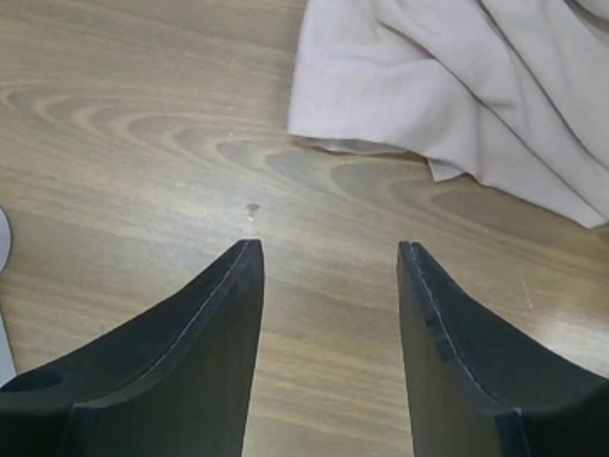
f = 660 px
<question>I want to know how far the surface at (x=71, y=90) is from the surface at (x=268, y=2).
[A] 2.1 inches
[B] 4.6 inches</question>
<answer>B</answer>
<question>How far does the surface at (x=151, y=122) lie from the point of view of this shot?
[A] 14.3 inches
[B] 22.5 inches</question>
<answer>A</answer>
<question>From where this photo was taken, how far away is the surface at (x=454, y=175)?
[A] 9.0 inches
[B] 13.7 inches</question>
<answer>B</answer>
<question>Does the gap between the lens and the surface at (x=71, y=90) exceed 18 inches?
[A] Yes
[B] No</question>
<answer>B</answer>
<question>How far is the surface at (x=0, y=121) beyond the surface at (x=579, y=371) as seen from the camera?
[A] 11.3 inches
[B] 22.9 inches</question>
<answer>A</answer>
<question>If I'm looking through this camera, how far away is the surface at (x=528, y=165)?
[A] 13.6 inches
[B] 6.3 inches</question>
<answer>A</answer>
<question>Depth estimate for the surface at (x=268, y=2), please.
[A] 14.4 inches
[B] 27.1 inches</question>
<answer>A</answer>
